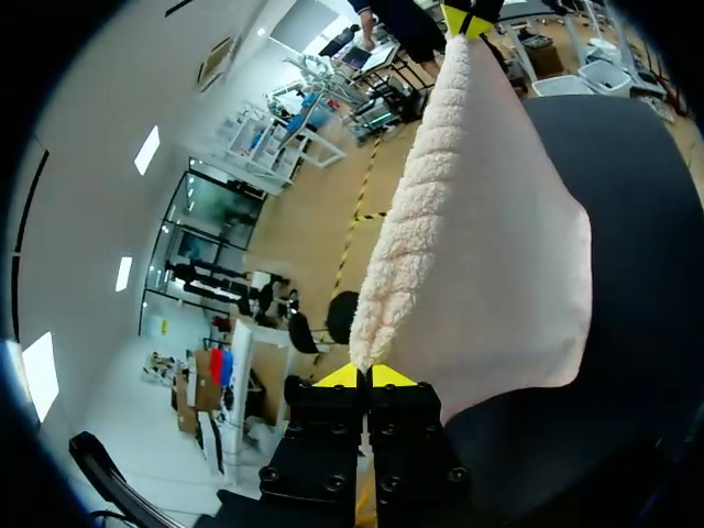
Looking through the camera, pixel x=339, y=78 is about one hundred seventy-seven centimetres away.
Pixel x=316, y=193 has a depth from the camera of two hundred sixty-eight centimetres.
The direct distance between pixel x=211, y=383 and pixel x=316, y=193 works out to two hundred thirty-seven centimetres.
